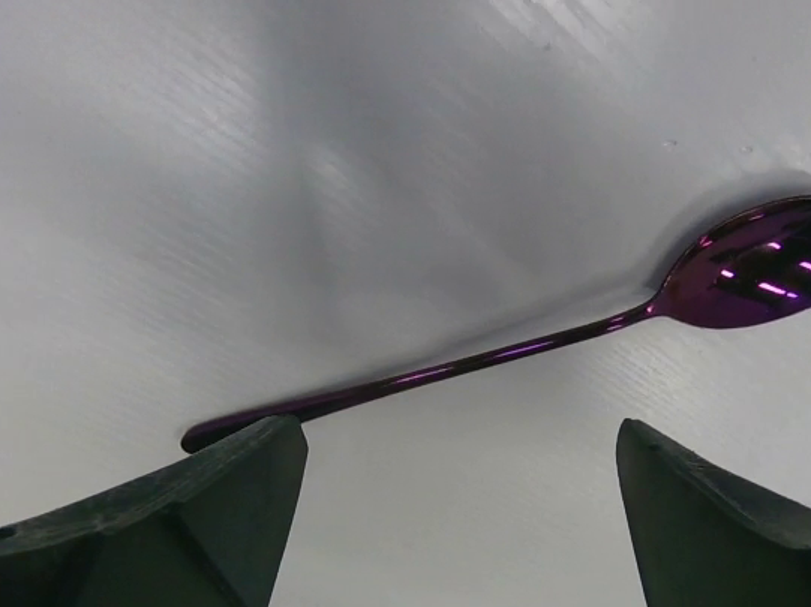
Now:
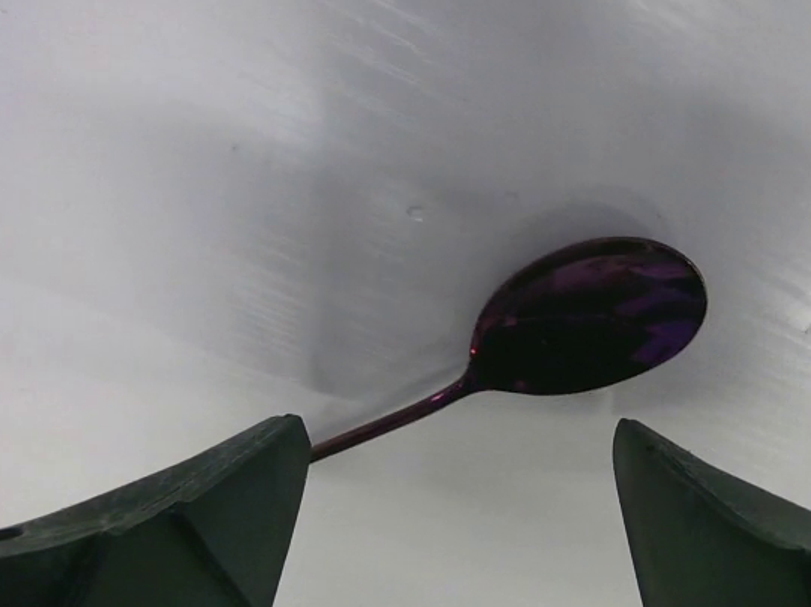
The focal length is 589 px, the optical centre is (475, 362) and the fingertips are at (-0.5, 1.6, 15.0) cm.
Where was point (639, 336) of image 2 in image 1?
[801, 283]
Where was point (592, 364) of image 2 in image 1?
[757, 305]
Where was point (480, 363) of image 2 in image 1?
[670, 291]
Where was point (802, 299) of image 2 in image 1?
out of view
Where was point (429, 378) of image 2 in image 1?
[604, 303]
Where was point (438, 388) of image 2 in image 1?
[619, 311]
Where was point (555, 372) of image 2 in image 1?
[730, 307]
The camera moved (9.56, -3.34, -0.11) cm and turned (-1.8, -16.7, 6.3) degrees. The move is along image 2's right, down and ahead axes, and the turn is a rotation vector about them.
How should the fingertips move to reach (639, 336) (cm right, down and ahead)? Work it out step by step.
Same point in image 1: (801, 283)
Lens distortion: small
Corrected for the turn = (801, 283) rotated by (1.8, 16.7, -6.3) degrees = (1065, 186)
Parallax in x = 1065 - 639 = 426 px
Pixels from centre = 1065 - 475 = 590 px
Depth = (focal length * move right - pixels from centre * move ahead) / parallax = (589 * 9.56 - 590 * (-0.11)) / 426 = (5630.84 - (-64.9)) / 426 = 5695.74 / 426 = 13.4 cm
Right of the camera = (x - centre x) * depth / focal length = (639 - 475) * 13.4 / 589 = 3.7 cm
Down from the camera = (y - centre y) * depth / focal length = (336 - 362) * 13.4 / 589 = -0.6 cm
Offset = (right, down, depth) - fingertips = (3.7, -0.6, 13.4) - (-0.5, 1.6, 15.0) = (4.2, -2.2, -1.6) cm
If I closed now, would that point be between the fingertips? no
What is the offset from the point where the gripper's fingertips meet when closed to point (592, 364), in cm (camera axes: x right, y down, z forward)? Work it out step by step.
Same point in image 1: (757, 305)
Lens distortion: small
Corrected for the turn = (757, 305) rotated by (1.8, 16.7, -6.3) degrees = (1001, 223)
Parallax in x = 1001 - 592 = 409 px
Pixels from centre = 1001 - 475 = 526 px
Depth = (focal length * move right - pixels from centre * move ahead) / parallax = (589 * 9.56 - 526 * (-0.11)) / 409 = (5630.84 - (-57.86)) / 409 = 5688.7 / 409 = 13.9 cm
Right of the camera = (x - centre x) * depth / focal length = (592 - 475) * 13.9 / 589 = 2.8 cm
Down from the camera = (y - centre y) * depth / focal length = (364 - 362) * 13.9 / 589 = 0.0 cm
Offset = (right, down, depth) - fingertips = (2.8, 0.0, 13.9) - (-0.5, 1.6, 15.0) = (3.3, -1.6, -1.1) cm
If I closed now, would that point be between the fingertips? maybe
